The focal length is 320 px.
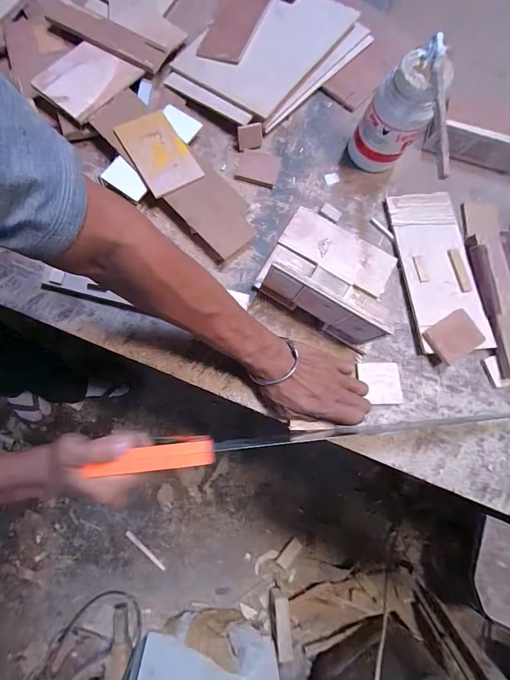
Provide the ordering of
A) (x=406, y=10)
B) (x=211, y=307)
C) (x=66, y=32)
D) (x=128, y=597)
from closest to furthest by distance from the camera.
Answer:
(x=211, y=307)
(x=66, y=32)
(x=406, y=10)
(x=128, y=597)

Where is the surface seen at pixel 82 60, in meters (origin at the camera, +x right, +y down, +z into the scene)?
(-0.273, -0.442, 0.438)

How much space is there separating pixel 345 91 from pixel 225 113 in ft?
0.680

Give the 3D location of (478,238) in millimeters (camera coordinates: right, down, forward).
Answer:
(304, -146, 472)

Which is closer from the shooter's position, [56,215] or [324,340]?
[56,215]

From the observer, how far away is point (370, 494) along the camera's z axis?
1.154 metres

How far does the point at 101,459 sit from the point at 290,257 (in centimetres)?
33.8

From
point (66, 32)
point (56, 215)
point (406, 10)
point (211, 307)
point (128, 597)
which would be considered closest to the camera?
point (56, 215)

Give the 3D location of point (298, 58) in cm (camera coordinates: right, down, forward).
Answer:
(6.6, -44.7, 48.1)

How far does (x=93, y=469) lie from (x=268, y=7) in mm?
727

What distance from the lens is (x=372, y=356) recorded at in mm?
450

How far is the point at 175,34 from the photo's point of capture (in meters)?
0.459

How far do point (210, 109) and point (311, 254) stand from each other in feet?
0.915

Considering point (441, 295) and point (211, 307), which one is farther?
point (441, 295)

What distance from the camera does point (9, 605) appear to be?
3.114 ft

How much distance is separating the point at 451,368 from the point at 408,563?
3.095 feet

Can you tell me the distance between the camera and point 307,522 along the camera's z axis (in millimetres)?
1134

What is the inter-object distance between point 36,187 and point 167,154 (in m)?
0.327

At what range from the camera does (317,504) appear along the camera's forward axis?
3.749 feet

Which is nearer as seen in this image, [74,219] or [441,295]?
[74,219]

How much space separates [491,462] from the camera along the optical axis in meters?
0.455

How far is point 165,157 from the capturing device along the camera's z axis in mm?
425

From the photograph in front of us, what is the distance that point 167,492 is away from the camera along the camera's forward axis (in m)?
1.052
